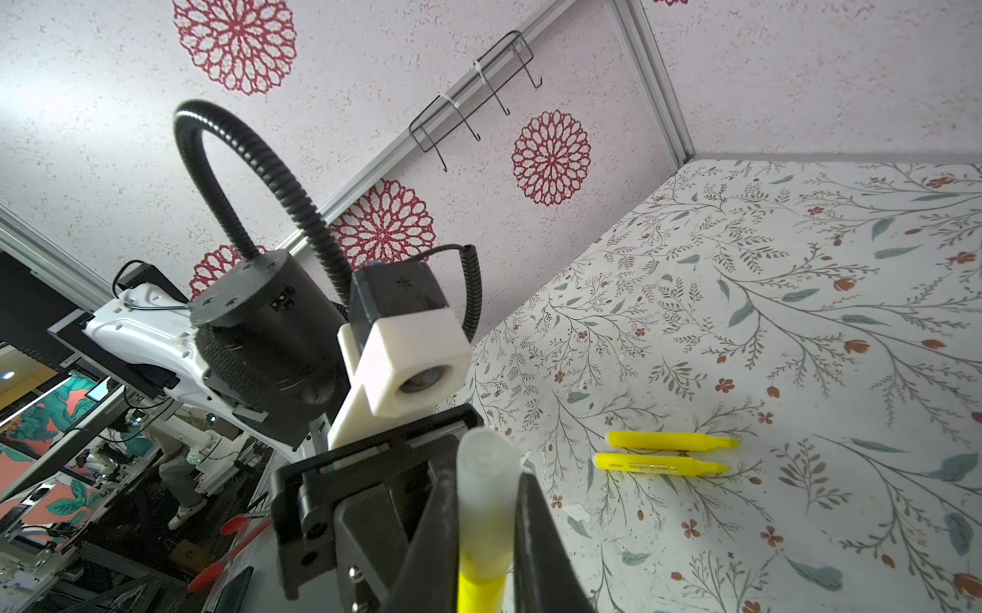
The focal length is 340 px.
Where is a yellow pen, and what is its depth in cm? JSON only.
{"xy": [673, 441], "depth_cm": 33.8}
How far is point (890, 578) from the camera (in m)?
0.212
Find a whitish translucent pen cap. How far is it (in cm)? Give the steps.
Pixel: (489, 461)
Edge pixels: (459, 504), (515, 504)
Apparent size = 515 − 459 = 56 px
Actual size ≈ 1.3 cm
Depth = focal length × actual size / apparent size = 340 × 1.3 / 56 = 7.9 cm
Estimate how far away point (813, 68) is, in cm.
45.4
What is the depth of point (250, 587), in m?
0.634
